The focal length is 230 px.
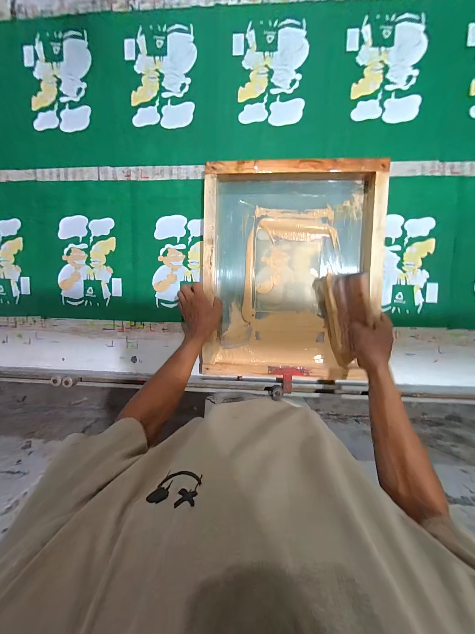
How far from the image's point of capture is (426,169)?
58.0cm

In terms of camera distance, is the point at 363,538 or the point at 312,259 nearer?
the point at 363,538

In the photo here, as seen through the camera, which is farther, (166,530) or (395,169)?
(395,169)

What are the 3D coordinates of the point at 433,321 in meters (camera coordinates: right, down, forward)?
(0.531, 0.013, 0.619)

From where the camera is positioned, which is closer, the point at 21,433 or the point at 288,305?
the point at 288,305

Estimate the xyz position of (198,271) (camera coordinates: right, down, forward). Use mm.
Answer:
(-110, -128, 641)

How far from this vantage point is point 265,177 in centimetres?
58.6

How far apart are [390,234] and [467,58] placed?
0.442m

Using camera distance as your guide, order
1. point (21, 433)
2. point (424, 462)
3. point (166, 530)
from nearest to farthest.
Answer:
point (166, 530)
point (424, 462)
point (21, 433)

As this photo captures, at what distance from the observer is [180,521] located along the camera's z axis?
0.591 feet

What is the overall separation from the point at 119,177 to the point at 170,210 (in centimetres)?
17.1

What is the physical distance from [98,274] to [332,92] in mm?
793

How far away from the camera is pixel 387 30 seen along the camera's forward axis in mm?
563

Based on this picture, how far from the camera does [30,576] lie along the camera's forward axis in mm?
137

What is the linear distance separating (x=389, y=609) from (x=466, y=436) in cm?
153.0

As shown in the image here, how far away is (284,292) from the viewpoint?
631 millimetres

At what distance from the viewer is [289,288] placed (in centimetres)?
63.0

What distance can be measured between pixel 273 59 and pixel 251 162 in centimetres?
28.0

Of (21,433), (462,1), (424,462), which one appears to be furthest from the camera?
(21,433)

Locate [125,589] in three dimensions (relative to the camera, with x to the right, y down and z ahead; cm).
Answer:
(-6.8, 16.6, 13.9)

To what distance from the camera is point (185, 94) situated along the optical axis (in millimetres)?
606

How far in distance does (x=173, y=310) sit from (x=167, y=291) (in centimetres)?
5.4

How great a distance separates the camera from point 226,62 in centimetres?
59.3
